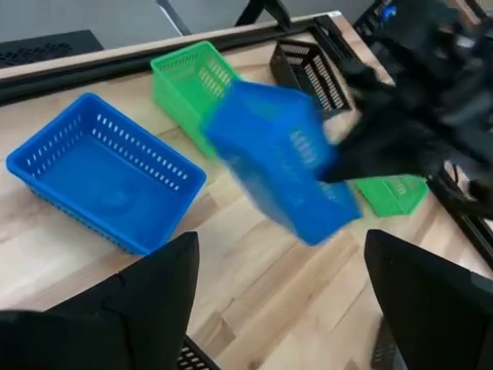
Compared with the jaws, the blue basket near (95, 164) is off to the left.
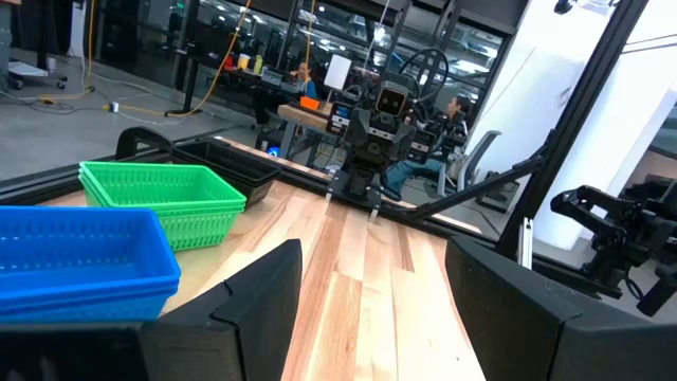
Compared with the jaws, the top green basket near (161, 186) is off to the left.
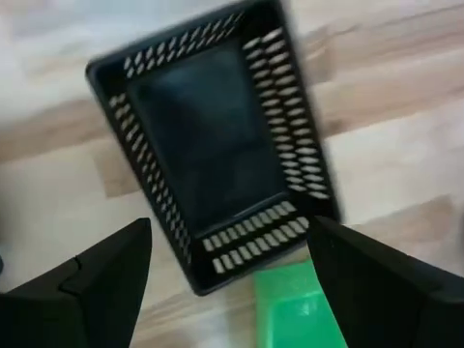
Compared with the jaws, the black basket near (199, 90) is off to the left.
